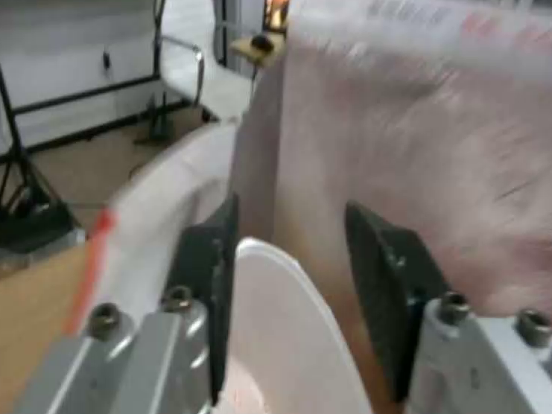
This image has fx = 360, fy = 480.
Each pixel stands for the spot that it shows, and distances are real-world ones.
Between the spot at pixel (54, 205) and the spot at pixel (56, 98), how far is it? 0.9 m
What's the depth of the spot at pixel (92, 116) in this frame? 2.7 m
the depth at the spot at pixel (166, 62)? 2.1 m
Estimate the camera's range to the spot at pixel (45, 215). 1.8 m
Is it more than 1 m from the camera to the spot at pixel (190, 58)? yes
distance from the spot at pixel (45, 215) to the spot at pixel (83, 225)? 0.2 m
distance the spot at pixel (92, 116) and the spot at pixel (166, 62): 1.0 m
